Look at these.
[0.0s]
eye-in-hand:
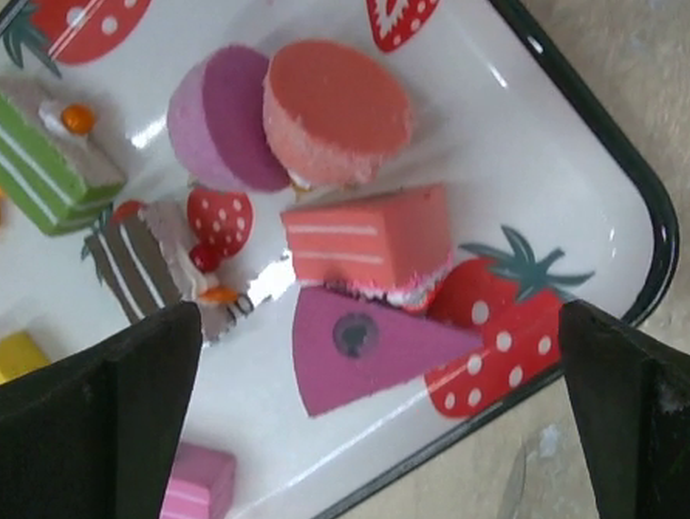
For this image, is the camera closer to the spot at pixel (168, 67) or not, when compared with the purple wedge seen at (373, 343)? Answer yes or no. No
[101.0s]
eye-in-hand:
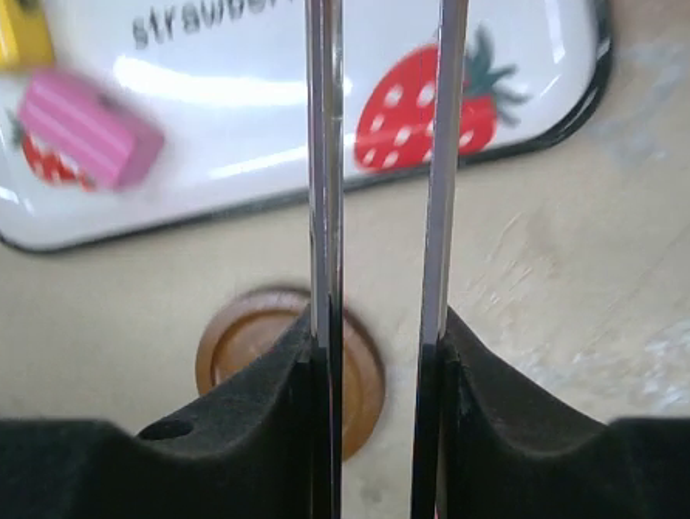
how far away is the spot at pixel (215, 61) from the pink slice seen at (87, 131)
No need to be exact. 74 millimetres
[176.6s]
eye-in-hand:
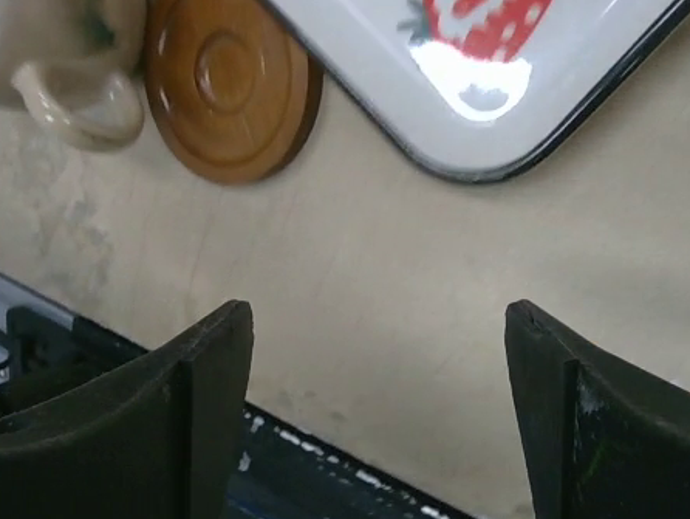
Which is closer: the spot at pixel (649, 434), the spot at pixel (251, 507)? The spot at pixel (649, 434)
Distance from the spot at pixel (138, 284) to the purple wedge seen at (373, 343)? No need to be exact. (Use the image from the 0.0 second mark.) 108 millimetres
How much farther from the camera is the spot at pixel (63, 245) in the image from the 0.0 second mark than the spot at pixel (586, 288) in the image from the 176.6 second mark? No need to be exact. 72 millimetres
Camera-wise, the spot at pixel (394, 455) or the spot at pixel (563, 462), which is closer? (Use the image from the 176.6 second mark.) The spot at pixel (563, 462)
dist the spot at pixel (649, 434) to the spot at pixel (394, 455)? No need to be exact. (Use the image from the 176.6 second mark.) 245 millimetres
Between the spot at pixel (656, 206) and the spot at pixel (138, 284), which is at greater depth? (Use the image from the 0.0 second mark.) The spot at pixel (138, 284)
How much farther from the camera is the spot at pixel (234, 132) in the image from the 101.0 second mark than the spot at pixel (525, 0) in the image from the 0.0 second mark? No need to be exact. 98 millimetres
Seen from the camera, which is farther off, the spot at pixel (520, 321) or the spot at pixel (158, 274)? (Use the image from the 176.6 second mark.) The spot at pixel (158, 274)
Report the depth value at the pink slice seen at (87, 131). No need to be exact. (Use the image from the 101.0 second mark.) 314 millimetres
